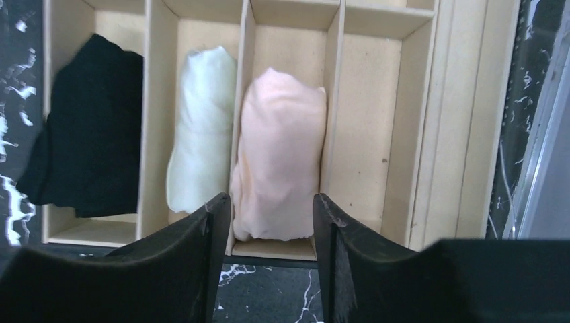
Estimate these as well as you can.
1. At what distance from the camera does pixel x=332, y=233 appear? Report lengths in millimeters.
Somewhere near 91 mm.
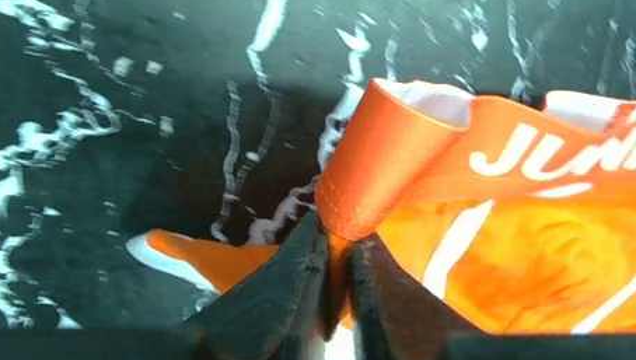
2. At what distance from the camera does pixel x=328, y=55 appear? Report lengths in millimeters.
Somewhere near 252 mm.
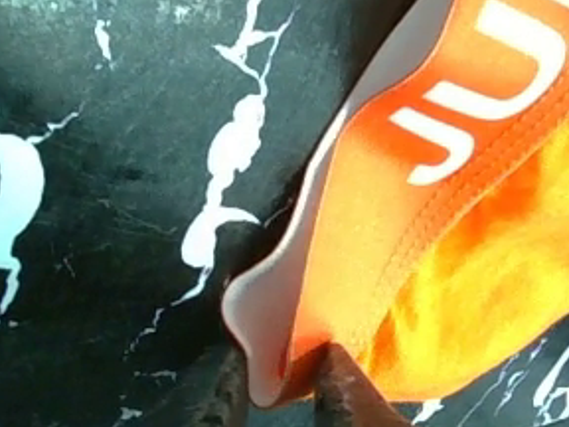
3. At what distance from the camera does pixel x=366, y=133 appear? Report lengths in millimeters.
Somewhere near 132 mm.
